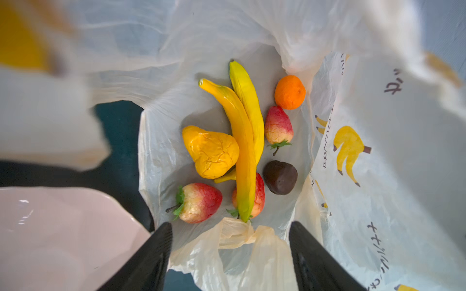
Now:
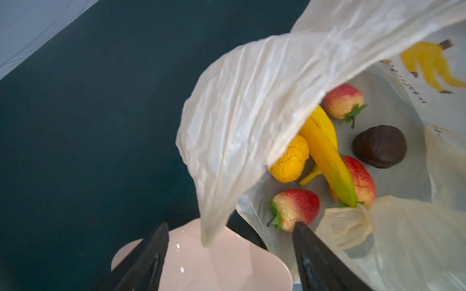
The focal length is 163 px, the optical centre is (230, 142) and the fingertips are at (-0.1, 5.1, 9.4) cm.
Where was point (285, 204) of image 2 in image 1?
[194, 198]
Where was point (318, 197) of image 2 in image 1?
[221, 198]
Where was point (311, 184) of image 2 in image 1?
[222, 184]
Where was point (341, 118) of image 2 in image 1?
[270, 143]
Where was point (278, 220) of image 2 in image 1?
[179, 211]
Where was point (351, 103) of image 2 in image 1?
[283, 137]
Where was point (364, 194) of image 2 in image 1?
[255, 209]
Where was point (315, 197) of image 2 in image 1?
[219, 198]
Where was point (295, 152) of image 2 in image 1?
[227, 158]
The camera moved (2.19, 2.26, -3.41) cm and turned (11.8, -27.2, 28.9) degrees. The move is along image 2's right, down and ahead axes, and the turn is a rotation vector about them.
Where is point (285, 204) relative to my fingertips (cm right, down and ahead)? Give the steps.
Match in image 1: (194, 198)
Lens distortion: small, but non-square pixels can throw off triangulation
Depth by eye ≈ 22.2 cm
Right of the camera ≈ 7.5 cm
Down from the camera ≈ 7.9 cm
Offset = (right, down, depth) − fingertips = (7.5, 7.9, 22.2) − (-0.1, 5.1, 9.4) = (7.6, 2.8, 12.8) cm
Is that point where the fingertips would close? no
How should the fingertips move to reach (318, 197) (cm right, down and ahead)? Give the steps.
Match in image 1: (221, 198)
Lens distortion: small
Without the rotation = (221, 198) rotated by (-11.8, 27.2, -28.9) degrees = (351, 224)
Shift in x = 351 − 318 = 33 px
Pixels from centre = 351 − 230 = 121 px
Depth = (focal length × move right − pixels from centre × move ahead) / shift = (163 × 2.19 − 121 × (-3.41)) / 33 = (356.97 − (-412.61)) / 33 = 769.58 / 33 = 23.3 cm
Right of the camera ≈ 12.5 cm
Down from the camera ≈ 7.4 cm
Offset = (right, down, depth) − fingertips = (12.5, 7.4, 23.3) − (-0.1, 5.1, 9.4) = (12.6, 2.3, 13.9) cm
Is that point where the fingertips would close? no
